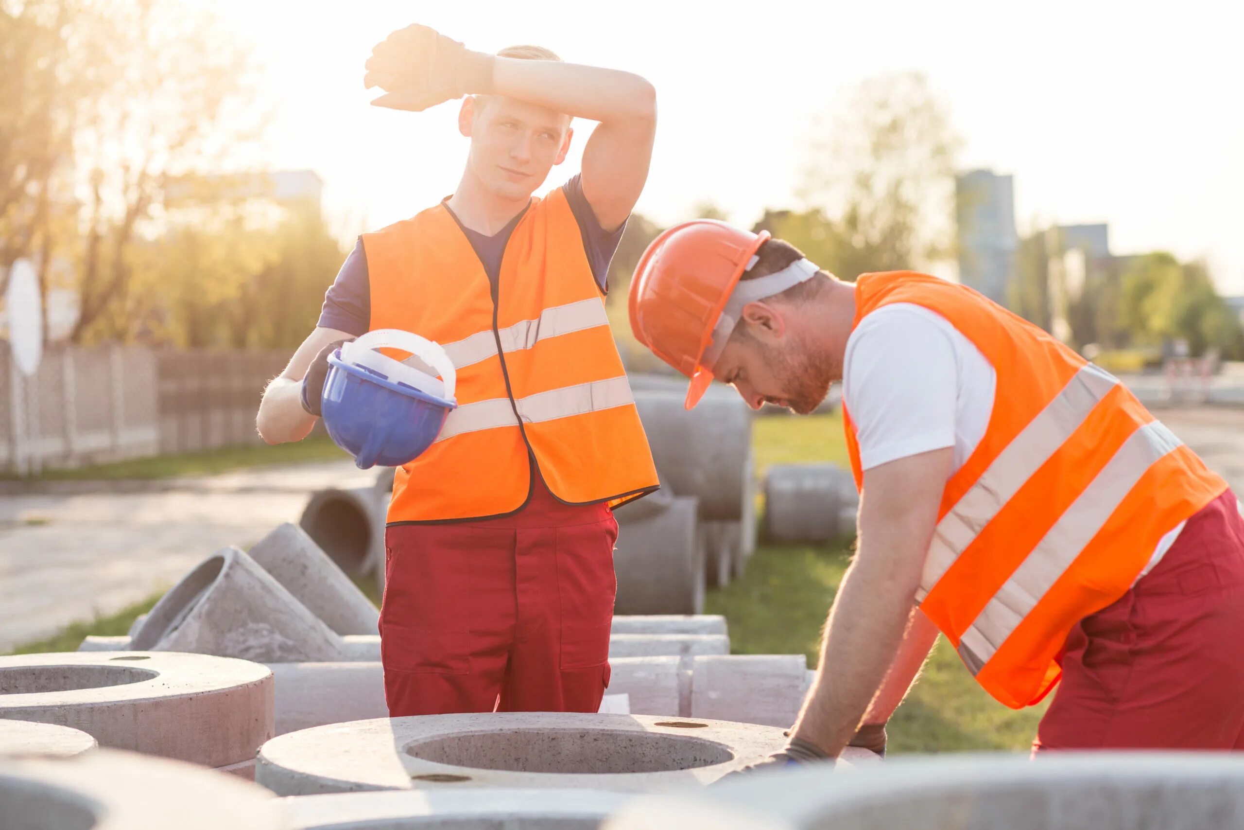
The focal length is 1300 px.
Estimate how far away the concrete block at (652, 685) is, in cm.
457.0
